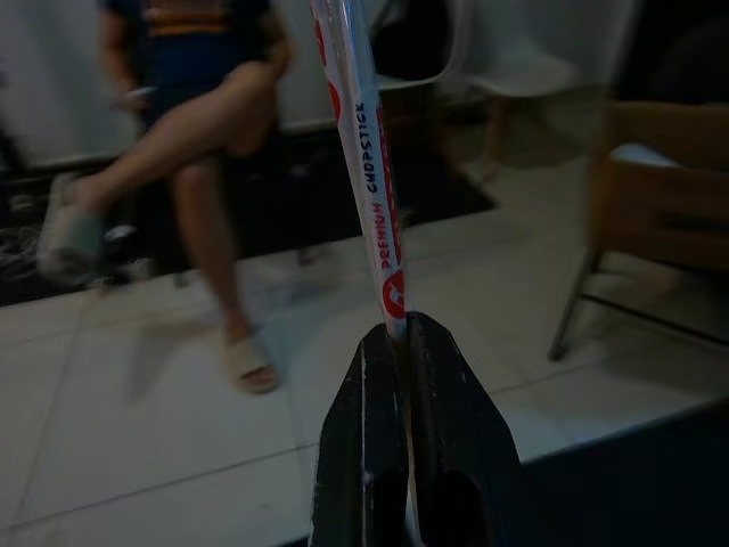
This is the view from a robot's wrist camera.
nearer the camera, the chopstick wrapper at <362, 160> or the spot at pixel <152, 449>:
the chopstick wrapper at <362, 160>
the spot at pixel <697, 100> camera depth:
92.8 cm
real distance the chopstick wrapper at <362, 160> to the spot at pixel <392, 377>:
3.9 cm
the spot at pixel <302, 451> to the spot at pixel <386, 294> dist:
94.7 cm
farther of the spot at pixel <302, 451> and the spot at pixel <392, 377>:
the spot at pixel <302, 451>
depth at the spot at pixel <386, 294>:
9.2 cm
